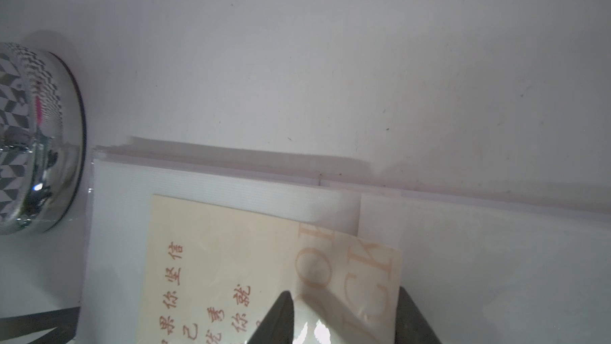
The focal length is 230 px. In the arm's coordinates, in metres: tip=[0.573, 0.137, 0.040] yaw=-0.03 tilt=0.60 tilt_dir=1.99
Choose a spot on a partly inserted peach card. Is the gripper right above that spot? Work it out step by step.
Partly inserted peach card: pixel (226, 257)
Going straight down, the gripper lands at: (332, 294)
Gap right in the image: about -0.060 m
Gap up in the image: about 0.008 m
Image right, in the arm's axes = (cos(yaw), sin(yaw)) = (cos(-0.03), sin(-0.03)) = (1.000, -0.030)
Image up, in the arm's axes = (-sin(yaw), cos(yaw)) = (0.030, 1.000)
Move = gap right * image right + gap up * image up = -0.060 * (1.000, -0.030) + 0.008 * (0.030, 1.000) = (-0.060, 0.010) m
Goal = tip + move = (0.573, 0.137) + (-0.060, 0.010) = (0.513, 0.147) m
Distance to move = sqrt((-0.060)^2 + 0.010^2) = 0.061 m
Lined up (within 0.02 m)? 0.061 >= 0.02, so no
